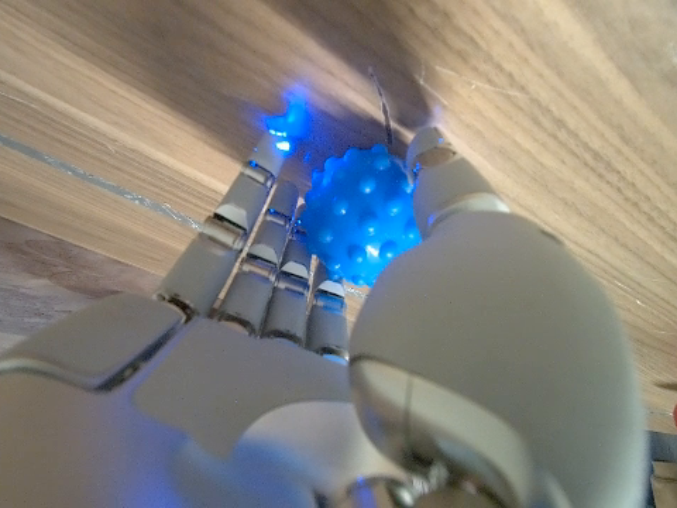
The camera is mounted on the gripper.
The range from the camera to the point at column 113, row 161 is 21.7 centimeters.
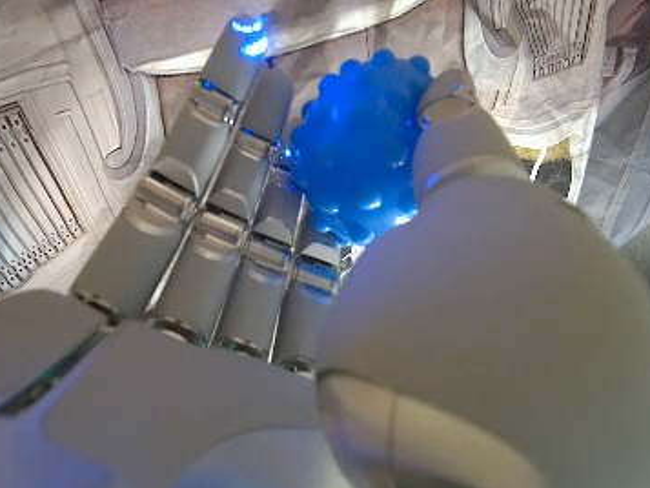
The range from the camera to the point at column 190, row 51 is 48.3 centimeters.
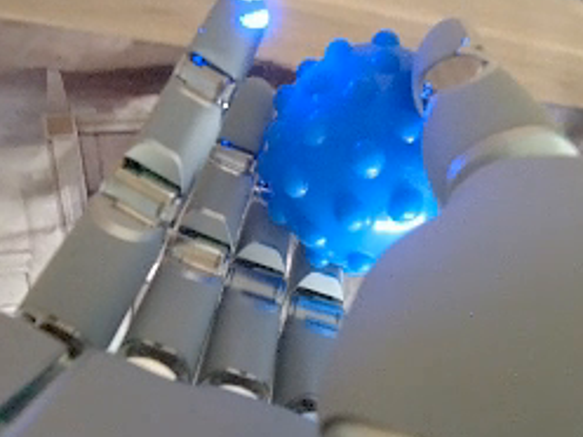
The range from the camera to the point at column 48, row 205 is 47.6 centimeters.
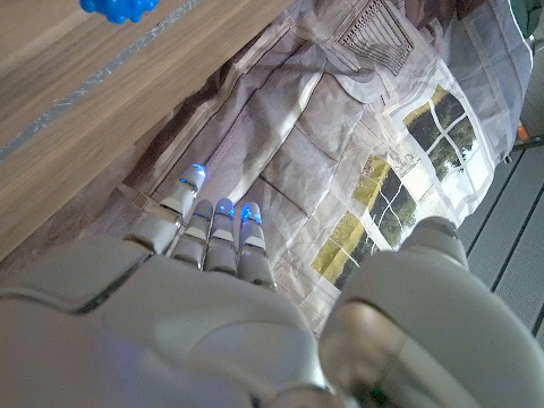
The range from the camera to the point at column 277, row 76 is 64.0 centimeters.
